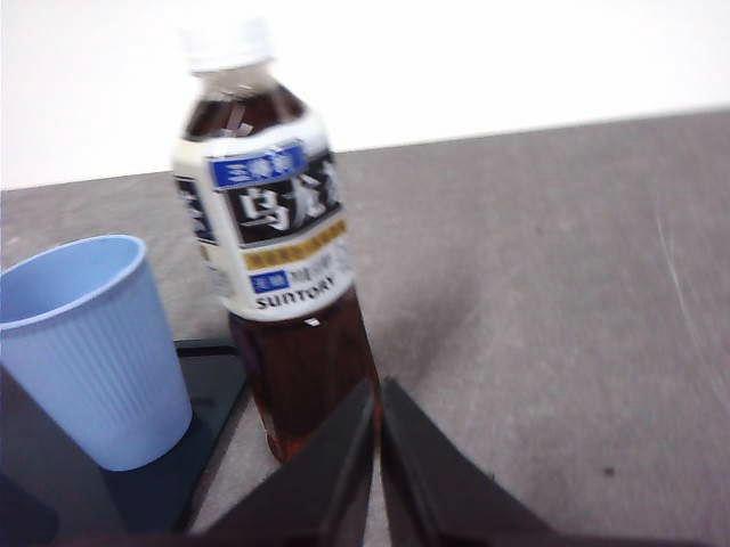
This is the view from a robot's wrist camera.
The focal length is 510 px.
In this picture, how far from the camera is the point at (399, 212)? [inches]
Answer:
Roughly 20.0in from the viewpoint.
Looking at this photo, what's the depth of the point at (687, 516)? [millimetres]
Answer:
That's 213mm.
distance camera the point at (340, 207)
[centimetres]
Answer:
Somewhere near 20.7cm.
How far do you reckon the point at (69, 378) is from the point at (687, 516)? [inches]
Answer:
The distance is about 10.8in.
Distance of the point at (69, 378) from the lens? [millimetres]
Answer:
The depth is 234mm.
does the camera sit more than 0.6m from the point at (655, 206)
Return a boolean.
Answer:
False
